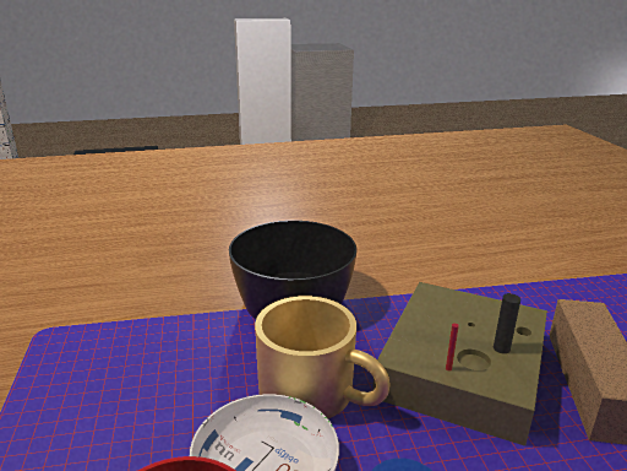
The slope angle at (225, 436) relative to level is 38 deg.
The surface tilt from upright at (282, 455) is 90 deg.
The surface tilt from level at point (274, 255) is 76 deg.
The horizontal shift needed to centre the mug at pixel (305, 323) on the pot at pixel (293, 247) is 128 mm.
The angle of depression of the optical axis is 26 deg.
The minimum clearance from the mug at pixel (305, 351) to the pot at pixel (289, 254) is 30 mm.
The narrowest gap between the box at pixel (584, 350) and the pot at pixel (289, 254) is 182 mm.
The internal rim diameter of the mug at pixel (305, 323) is 66 mm.
